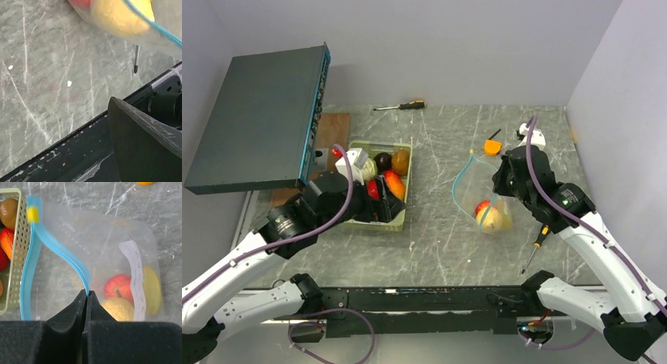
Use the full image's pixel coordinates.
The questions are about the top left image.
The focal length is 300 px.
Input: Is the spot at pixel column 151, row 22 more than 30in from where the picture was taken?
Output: No.
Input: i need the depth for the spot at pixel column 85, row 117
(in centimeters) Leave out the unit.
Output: 50.0
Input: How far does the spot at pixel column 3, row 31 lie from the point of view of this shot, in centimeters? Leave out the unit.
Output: 40.6
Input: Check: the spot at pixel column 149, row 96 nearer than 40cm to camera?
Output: No.
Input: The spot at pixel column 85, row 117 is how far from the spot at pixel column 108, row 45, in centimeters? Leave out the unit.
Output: 13.9
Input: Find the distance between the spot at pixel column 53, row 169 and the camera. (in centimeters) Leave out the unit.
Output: 45.2
